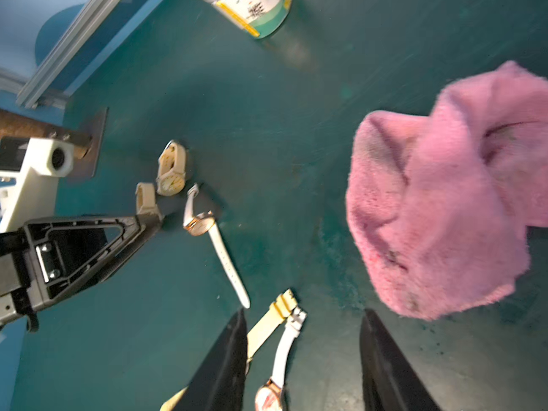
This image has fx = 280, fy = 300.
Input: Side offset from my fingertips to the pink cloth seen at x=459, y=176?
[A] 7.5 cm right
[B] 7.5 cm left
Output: A
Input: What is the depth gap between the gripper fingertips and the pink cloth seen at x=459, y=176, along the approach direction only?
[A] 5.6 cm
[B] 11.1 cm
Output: A
